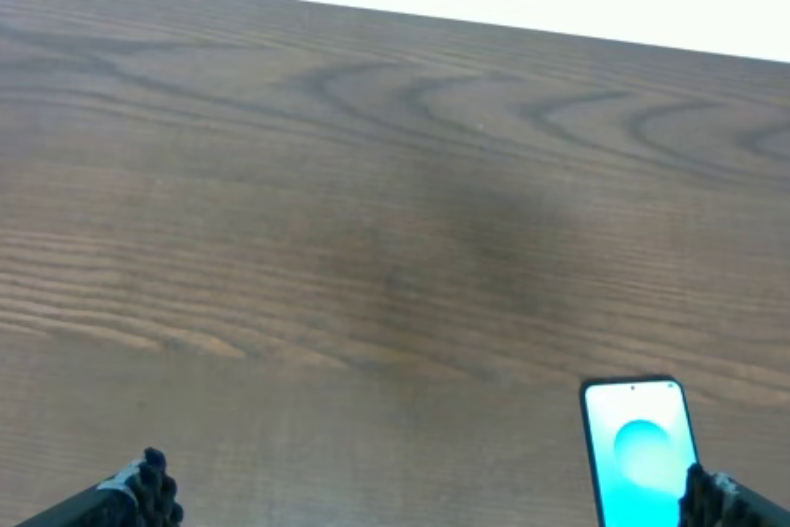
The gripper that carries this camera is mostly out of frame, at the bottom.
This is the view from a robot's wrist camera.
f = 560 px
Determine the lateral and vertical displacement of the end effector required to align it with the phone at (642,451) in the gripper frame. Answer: 146 millimetres to the right and 187 millimetres down
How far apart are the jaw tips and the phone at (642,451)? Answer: 331 millimetres
